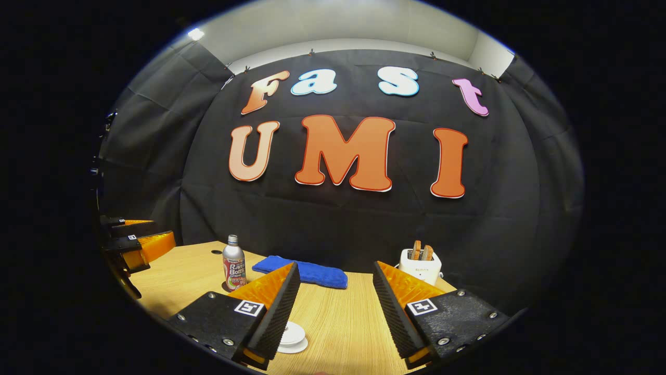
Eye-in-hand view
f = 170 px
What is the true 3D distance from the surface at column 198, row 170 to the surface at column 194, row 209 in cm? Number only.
27.3
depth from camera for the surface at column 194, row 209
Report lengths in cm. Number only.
69.1
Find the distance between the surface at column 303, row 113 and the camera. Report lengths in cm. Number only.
63.7
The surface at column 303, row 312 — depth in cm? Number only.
31.8
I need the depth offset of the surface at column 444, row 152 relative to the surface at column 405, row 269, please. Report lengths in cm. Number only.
13.6
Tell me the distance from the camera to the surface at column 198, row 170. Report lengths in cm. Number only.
74.7
